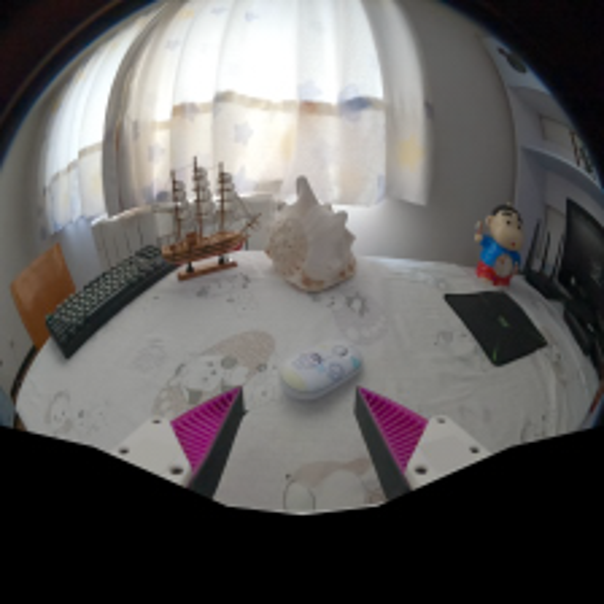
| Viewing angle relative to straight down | 56° |
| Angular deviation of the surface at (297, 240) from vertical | 18° |
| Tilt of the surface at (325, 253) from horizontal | 76° |
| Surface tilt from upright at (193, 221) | 6° |
